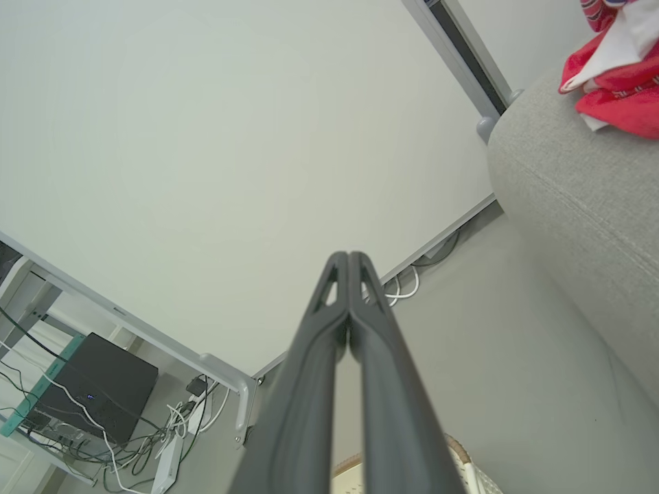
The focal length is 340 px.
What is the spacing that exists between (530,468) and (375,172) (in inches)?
23.18

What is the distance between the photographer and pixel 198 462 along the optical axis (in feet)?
3.77

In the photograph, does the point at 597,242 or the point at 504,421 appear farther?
the point at 504,421

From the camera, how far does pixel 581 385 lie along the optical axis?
0.47 meters

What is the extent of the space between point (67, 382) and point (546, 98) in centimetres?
215.9

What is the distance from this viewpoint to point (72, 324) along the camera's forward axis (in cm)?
227.4

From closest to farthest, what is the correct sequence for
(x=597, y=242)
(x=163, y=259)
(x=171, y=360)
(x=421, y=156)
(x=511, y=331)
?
(x=597, y=242) < (x=511, y=331) < (x=421, y=156) < (x=163, y=259) < (x=171, y=360)

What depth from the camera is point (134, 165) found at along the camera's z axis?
0.73 metres

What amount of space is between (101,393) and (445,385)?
6.247ft

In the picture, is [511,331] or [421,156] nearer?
[511,331]

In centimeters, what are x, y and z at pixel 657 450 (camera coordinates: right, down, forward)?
(39.6, 24.7, 36.4)

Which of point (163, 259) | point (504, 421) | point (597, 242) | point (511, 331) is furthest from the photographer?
point (163, 259)

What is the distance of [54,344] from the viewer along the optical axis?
2.11m

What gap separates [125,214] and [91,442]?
1.55m

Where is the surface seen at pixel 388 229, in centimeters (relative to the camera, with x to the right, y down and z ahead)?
(14.1, -4.2, 81.2)

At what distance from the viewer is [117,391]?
1.94 m

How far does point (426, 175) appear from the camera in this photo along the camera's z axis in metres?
0.74

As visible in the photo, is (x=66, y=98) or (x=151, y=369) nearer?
(x=66, y=98)

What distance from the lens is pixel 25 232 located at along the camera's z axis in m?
0.80

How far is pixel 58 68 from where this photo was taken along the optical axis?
2.067 ft

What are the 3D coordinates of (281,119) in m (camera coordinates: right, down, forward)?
(-0.096, -0.257, 0.681)

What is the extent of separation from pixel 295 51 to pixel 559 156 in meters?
0.51

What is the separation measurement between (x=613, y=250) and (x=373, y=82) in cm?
54.6
